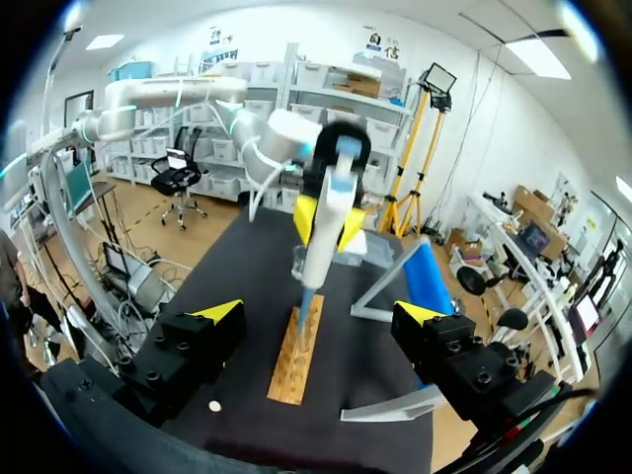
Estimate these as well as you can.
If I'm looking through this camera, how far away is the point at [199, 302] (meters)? 0.453 m
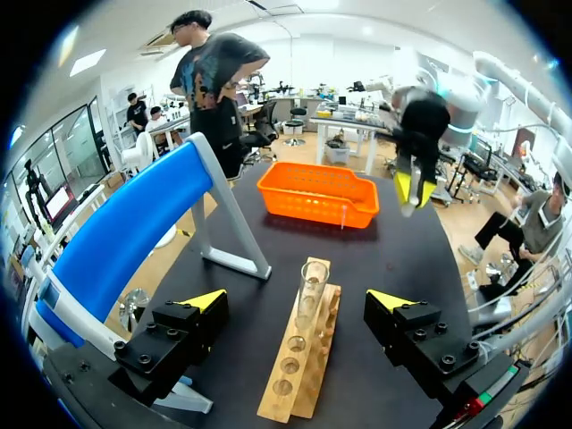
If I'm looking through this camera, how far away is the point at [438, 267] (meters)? 0.358 m
